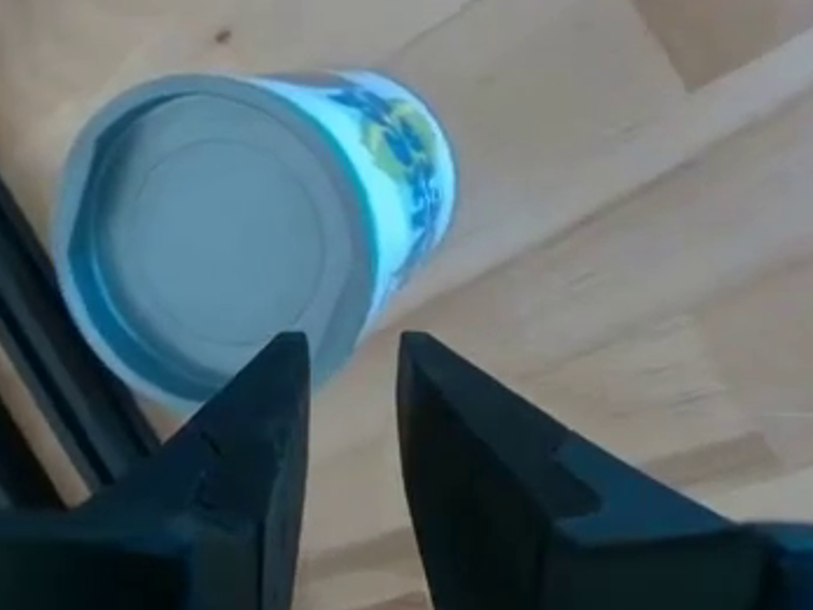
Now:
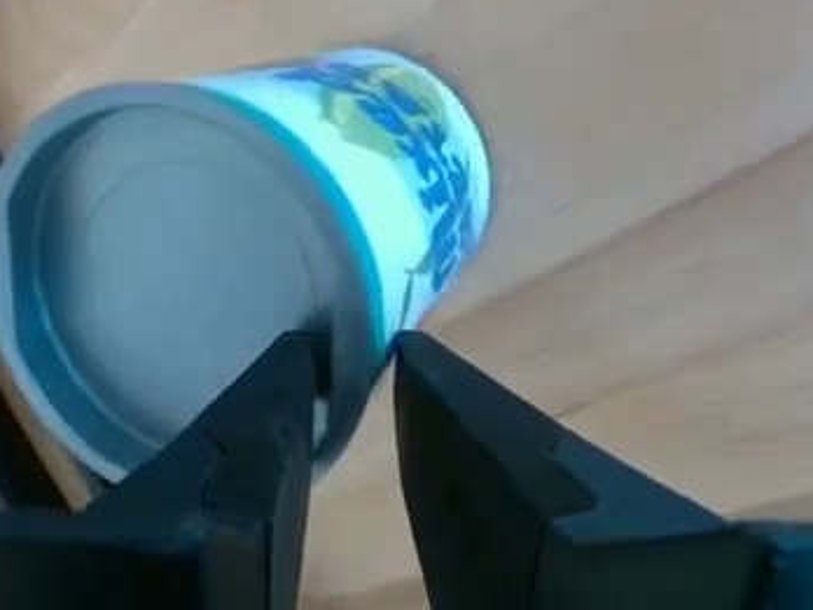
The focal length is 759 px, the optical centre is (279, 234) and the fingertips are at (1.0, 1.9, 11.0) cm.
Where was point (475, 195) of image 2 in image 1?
[440, 221]
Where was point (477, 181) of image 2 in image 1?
[444, 210]
